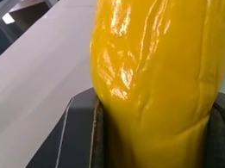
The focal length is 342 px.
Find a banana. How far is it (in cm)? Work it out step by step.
Pixel: (172, 90)
Opposite edges: (90, 63), (222, 81)
Apparent span = √((222 - 90)² + (81 - 63)²) = 133 px
True span ≈ 2.9 cm
Distance = focal length · true span / apparent span = 342 · 2.9 / 133 = 7.5 cm
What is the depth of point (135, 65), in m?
0.070
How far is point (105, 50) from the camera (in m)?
0.075
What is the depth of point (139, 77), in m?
0.070
